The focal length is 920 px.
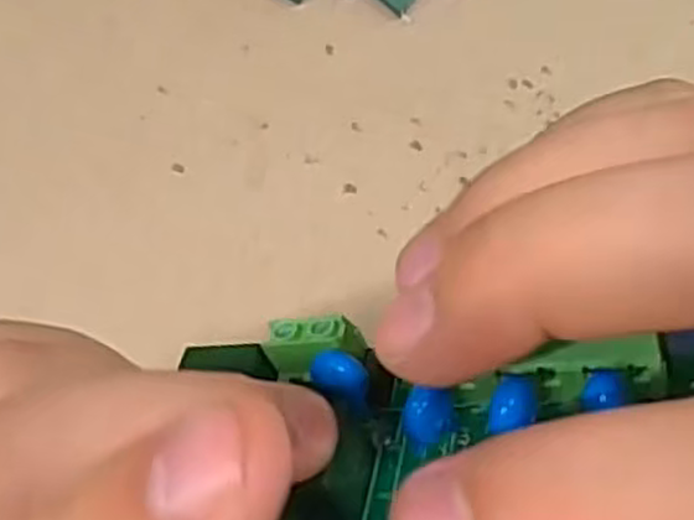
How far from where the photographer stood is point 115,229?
1.077ft

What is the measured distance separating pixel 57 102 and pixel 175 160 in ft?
0.15

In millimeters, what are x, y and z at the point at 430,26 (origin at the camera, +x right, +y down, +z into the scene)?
(30, -84, 327)

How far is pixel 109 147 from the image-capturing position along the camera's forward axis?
33.0 cm

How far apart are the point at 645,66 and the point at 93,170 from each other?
0.660ft

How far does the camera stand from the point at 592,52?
32.7 centimetres

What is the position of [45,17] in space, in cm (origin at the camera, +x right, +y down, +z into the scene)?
(-10.6, -8.5, 33.1)

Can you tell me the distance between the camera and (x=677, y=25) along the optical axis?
1.070 feet

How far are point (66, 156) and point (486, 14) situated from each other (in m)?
0.16

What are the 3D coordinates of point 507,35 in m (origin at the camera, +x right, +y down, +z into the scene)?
(0.058, -0.081, 0.327)

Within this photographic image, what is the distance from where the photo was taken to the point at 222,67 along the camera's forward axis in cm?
33.0

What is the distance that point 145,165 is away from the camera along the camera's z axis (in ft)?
1.08

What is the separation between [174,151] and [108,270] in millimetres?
48

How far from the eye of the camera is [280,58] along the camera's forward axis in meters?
0.33

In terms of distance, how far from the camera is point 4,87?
0.33 m

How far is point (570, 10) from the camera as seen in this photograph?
0.33 metres

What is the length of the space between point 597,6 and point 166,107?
15.9 centimetres

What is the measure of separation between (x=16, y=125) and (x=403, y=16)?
0.14 metres
